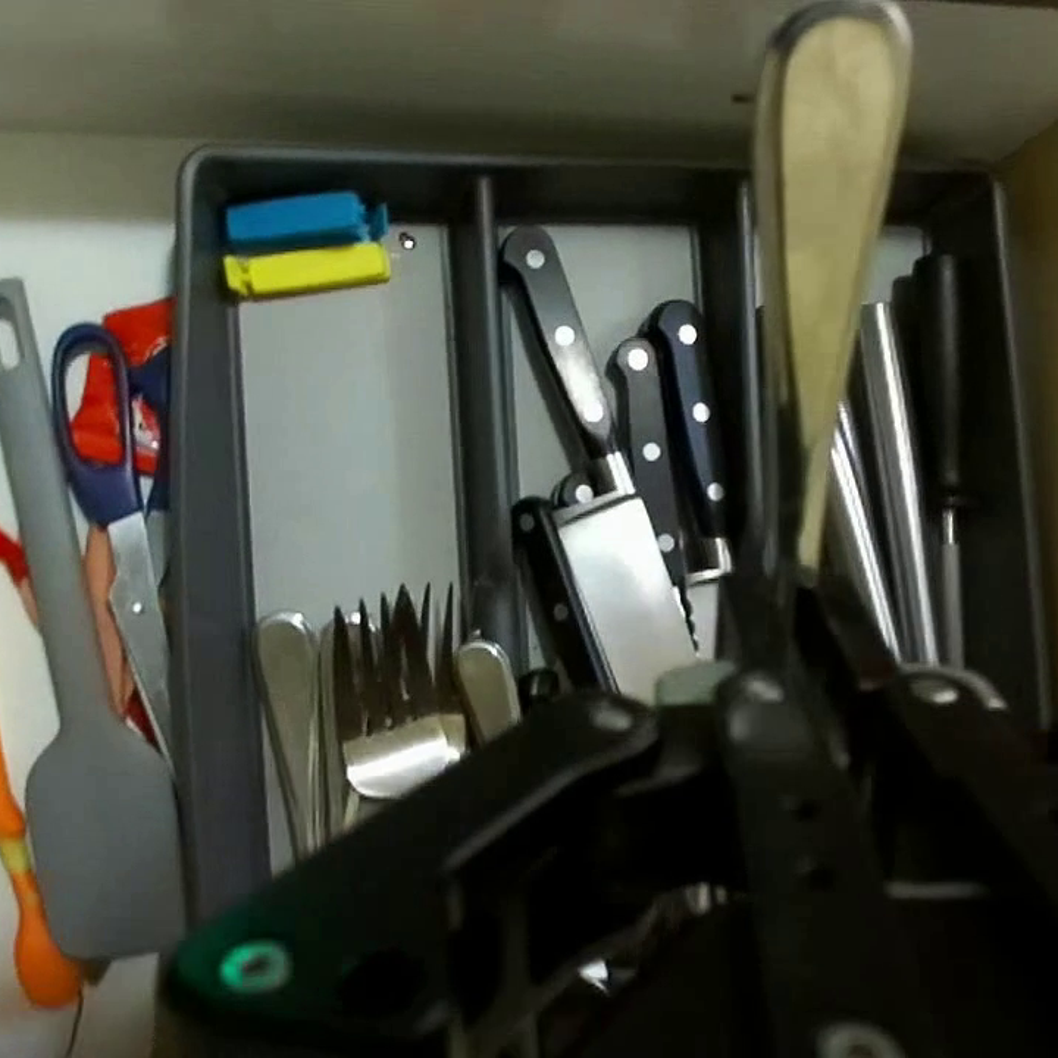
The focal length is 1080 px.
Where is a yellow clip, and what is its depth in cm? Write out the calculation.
Position in the image: (338, 266)
Opposite edges: (227, 279), (389, 263)
Span in the image = sqrt((389 - 227)**2 + (279 - 263)**2) = 163 px
Actual span ~ 6.3 cm
Distance = focal length * actual span / span in the image = 1080 * 6.3 / 163 = 41.7 cm
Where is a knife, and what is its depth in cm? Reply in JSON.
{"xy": [672, 328], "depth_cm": 45.7}
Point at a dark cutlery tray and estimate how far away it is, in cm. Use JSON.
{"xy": [463, 193], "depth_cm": 43.7}
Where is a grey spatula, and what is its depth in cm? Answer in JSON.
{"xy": [103, 810], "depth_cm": 41.7}
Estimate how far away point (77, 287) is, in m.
0.434
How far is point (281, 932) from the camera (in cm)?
8.8
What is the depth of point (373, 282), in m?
0.444
